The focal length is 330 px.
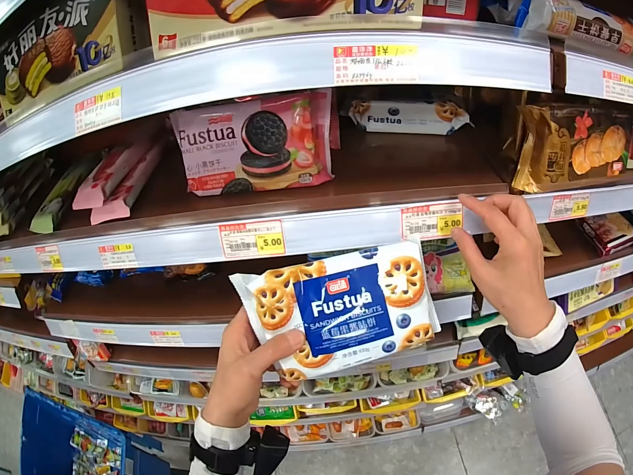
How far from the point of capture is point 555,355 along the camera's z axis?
0.233 metres

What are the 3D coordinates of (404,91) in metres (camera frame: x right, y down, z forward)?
(0.118, -0.211, 0.423)

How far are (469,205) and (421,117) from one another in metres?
0.180

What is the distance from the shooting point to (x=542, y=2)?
8.20 inches

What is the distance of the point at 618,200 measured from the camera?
30.8 centimetres

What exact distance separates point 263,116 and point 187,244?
6.27 inches

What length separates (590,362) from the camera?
1134 millimetres

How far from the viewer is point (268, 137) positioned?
0.333 m

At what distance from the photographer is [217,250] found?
0.345 metres

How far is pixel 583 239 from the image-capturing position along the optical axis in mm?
469

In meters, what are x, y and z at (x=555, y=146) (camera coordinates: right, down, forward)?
(0.259, -0.101, 0.276)

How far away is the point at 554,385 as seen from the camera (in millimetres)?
235

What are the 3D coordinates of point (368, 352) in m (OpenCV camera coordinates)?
(0.044, 0.106, 0.284)

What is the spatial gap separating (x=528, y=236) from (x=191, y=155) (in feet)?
1.197

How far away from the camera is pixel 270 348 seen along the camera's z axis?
25.8 cm

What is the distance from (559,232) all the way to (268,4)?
0.599 m

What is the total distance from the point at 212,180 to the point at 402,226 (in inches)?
8.70
